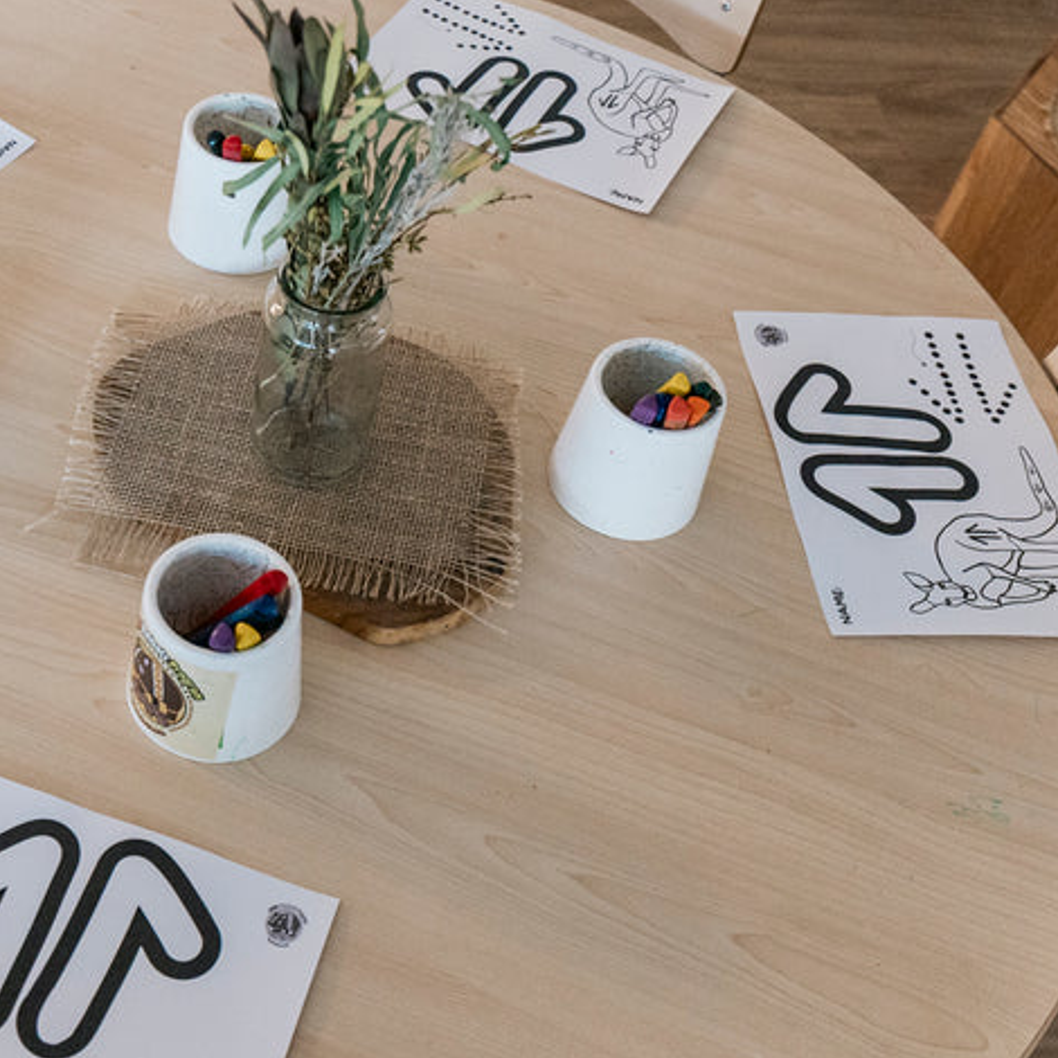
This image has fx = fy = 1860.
The burlap mat @ column 332, row 532 is at a depth of 1139 mm.
The Euclidean distance from the spot at column 142, row 131 to the glass jar vase @ column 316, row 386 measures 341 mm.
The range from the camera to the spot at column 586, row 912 is 997 mm.
The camera sees the glass jar vase at a depth of 1132 mm.
